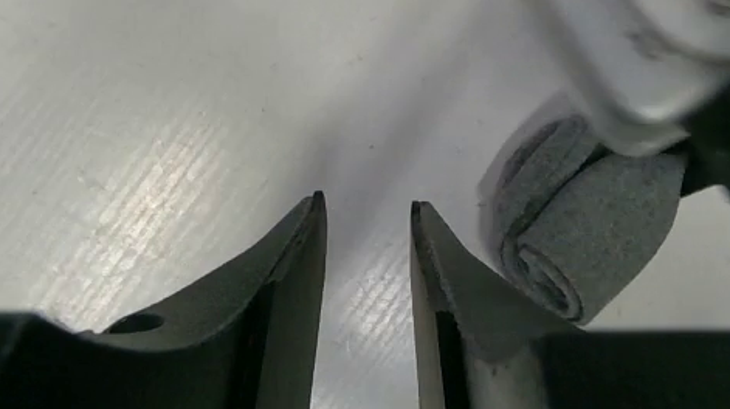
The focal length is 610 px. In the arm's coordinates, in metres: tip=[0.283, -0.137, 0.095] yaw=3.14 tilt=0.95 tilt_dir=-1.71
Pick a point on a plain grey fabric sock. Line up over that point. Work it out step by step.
Plain grey fabric sock: at (581, 230)
Spot straight below the gripper: (336, 198)
Gap right in the image ≈ 0.084 m
Gap up in the image ≈ -0.010 m
Image right, in the arm's axes = (cos(yaw), sin(yaw)) = (cos(3.14), sin(3.14)) = (-1.000, 0.002)
Image up, in the arm's axes = (-sin(yaw), cos(yaw)) = (-0.002, -1.000)
Move = gap right · image right + gap up · image up = 0.084 · (-1.000, 0.002) + (-0.010) · (-0.002, -1.000) = (-0.084, 0.010) m
Goal = tip + move = (0.283, -0.137) + (-0.084, 0.010) = (0.199, -0.127) m
Length of the move = √((-0.084)² + 0.010²) = 0.085 m
Lined up already (within 0.02 m)? 0.085 ≥ 0.02, so no
